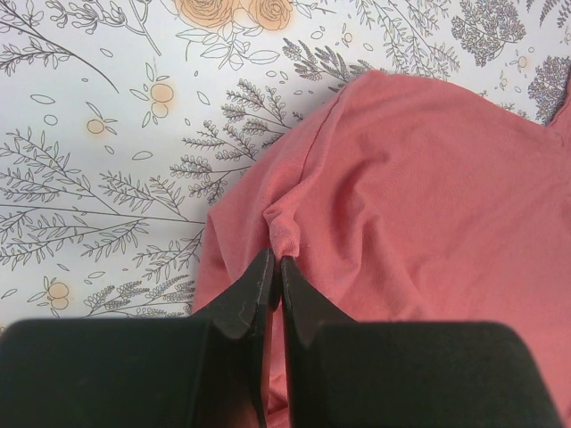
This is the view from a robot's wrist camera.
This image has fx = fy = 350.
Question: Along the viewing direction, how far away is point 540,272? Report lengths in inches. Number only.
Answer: 12.6

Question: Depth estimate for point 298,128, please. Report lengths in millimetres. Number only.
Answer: 193

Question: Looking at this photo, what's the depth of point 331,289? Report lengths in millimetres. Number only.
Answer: 229

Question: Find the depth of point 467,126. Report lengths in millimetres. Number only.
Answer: 274

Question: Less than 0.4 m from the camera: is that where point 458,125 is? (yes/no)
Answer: Yes.

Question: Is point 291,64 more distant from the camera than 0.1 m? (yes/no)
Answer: Yes.

